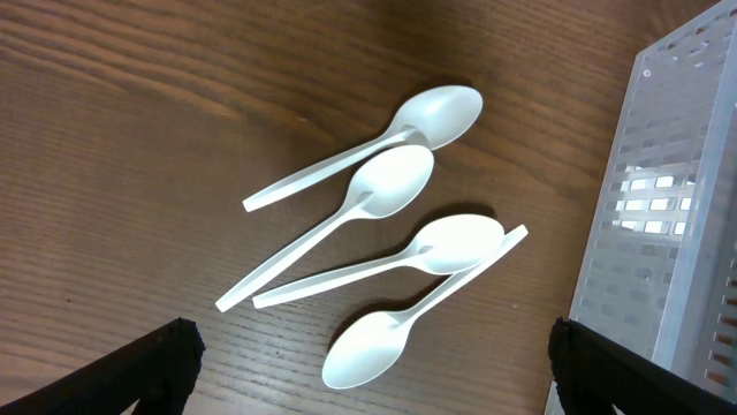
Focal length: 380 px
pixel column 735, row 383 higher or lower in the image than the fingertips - lower
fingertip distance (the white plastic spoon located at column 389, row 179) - 6 inches
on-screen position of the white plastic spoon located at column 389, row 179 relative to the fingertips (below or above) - above
